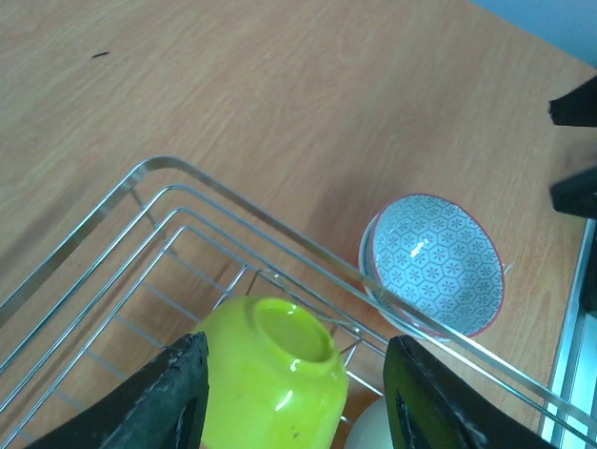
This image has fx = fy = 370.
Q1. Work out whether the surface at (85, 358) or the surface at (565, 205) is the more distant one.
A. the surface at (565, 205)
B. the surface at (85, 358)
A1. B

Q2. Work out whether the surface at (91, 395) or the surface at (459, 177) is the more distant one.
A. the surface at (459, 177)
B. the surface at (91, 395)
A2. A

Q3. Work out whether the surface at (35, 307) or the surface at (276, 372) is the more distant one.
A. the surface at (35, 307)
B. the surface at (276, 372)
A3. A

Q4. What's the length of the vector from the surface at (85, 358) to the surface at (325, 375)?
A. 10.1 centimeters
B. 19.8 centimeters
C. 38.8 centimeters
A4. B

Q5. How far from the camera would you say the surface at (325, 375) is?
A. 152.4 centimeters
B. 78.7 centimeters
C. 40.6 centimeters
D. 21.0 centimeters
A5. D

